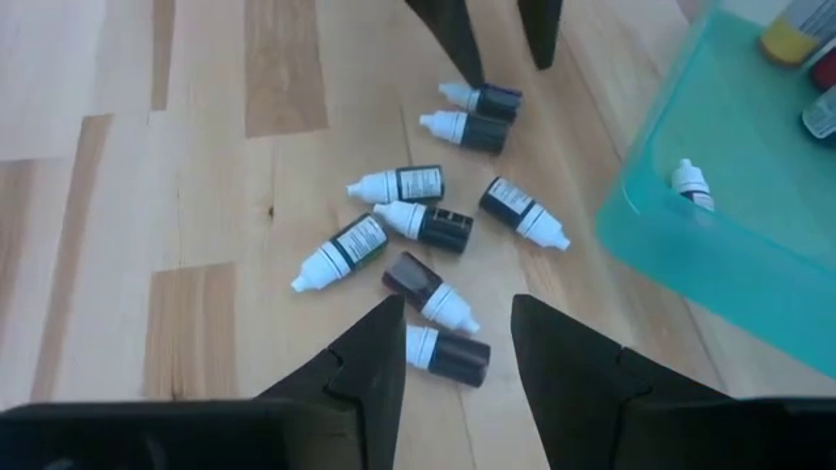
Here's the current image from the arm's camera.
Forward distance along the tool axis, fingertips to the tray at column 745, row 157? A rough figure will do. 16 centimetres
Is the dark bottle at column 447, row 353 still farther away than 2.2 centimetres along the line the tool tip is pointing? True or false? true
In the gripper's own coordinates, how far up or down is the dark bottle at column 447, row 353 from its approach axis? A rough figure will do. 5 centimetres down
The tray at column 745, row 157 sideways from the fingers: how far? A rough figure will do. 19 centimetres right
